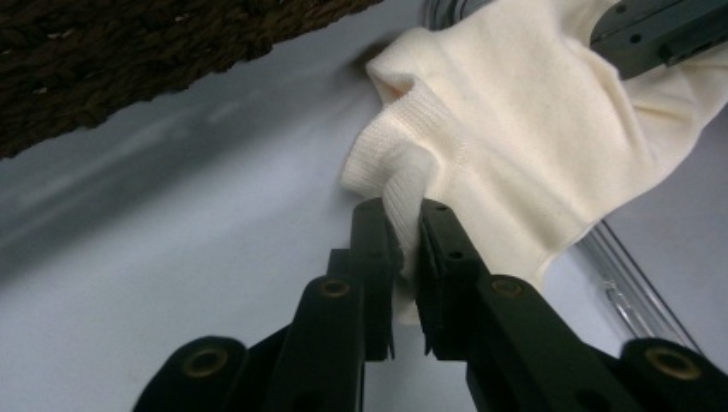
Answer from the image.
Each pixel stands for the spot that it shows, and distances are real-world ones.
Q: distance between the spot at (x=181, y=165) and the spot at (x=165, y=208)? It comes to 0.5 in.
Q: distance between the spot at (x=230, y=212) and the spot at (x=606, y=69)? It comes to 4.5 in.
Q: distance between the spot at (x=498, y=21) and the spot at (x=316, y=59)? It comes to 2.4 in.
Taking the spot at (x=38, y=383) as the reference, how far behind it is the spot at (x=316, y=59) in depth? Roughly 1.6 in farther from the camera.
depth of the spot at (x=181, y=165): 4.4 in or so.
